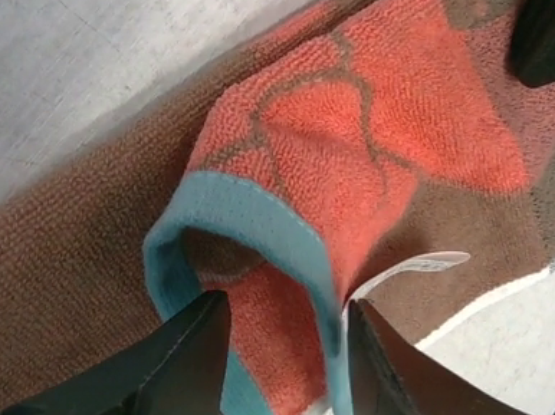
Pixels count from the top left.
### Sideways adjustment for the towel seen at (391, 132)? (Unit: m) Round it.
Right: 0.03 m

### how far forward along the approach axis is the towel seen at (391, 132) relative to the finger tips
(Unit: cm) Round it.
5 cm

